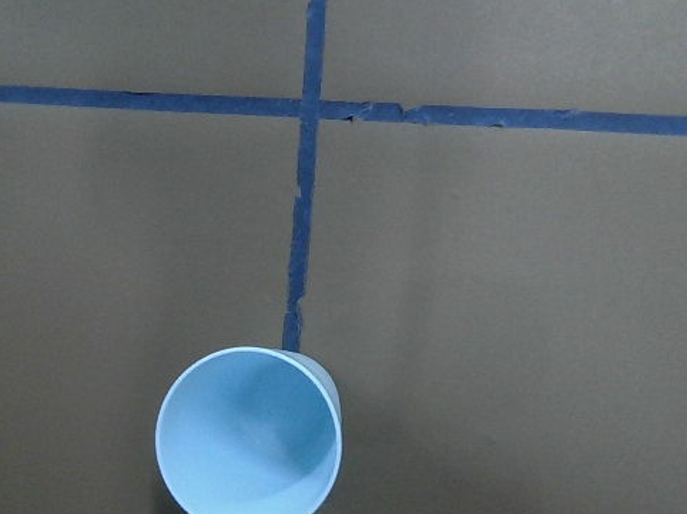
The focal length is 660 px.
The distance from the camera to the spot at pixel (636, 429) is 324mm.
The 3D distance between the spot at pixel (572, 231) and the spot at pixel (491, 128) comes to 66mm.
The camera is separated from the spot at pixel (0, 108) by 369mm.
